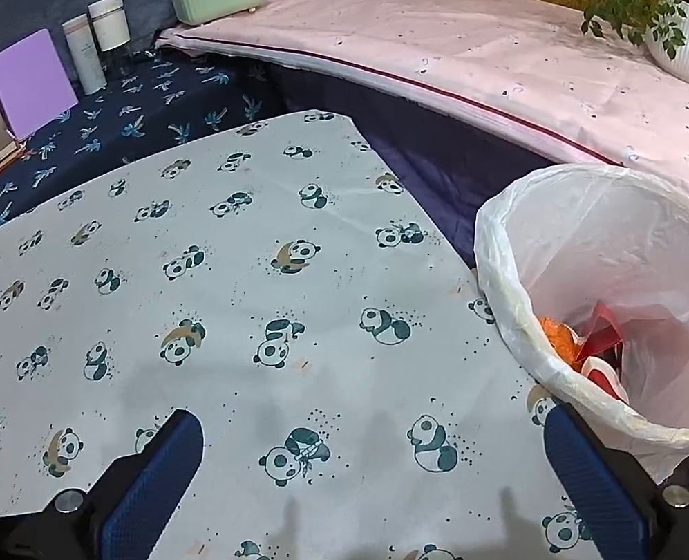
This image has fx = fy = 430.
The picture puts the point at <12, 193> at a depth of 21 inches.
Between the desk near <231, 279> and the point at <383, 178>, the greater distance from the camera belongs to the point at <383, 178>.
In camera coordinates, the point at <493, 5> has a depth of 29 inches.
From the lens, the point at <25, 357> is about 11 inches away.
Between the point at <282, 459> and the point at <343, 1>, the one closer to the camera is the point at <282, 459>.
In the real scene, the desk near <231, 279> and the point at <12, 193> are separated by 21 inches, point to point.
